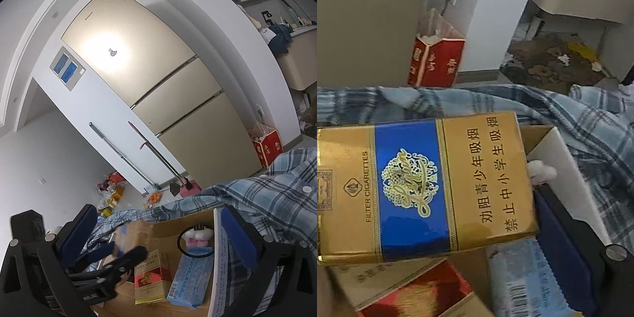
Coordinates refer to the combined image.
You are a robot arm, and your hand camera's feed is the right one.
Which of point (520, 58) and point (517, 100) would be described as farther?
point (520, 58)

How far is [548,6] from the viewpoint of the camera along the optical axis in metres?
1.239

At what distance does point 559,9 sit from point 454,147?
1.381 metres

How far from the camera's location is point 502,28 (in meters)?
1.250

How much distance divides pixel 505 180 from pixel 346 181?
6.0 cm

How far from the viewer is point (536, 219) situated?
0.114 meters

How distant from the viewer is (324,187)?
0.105 metres

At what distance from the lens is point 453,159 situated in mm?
116

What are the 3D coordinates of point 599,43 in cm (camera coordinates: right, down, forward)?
(93.2, -78.6, 198.1)

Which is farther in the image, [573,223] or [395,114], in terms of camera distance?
[395,114]

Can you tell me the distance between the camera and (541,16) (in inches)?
69.06

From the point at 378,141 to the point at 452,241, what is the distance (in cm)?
4.7

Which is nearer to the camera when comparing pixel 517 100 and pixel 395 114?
pixel 395 114

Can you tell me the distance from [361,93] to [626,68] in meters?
2.061

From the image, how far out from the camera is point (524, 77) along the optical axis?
159.8cm

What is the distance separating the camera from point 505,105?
23.2 cm

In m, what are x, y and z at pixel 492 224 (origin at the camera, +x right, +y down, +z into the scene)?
(0.007, 0.024, 0.111)
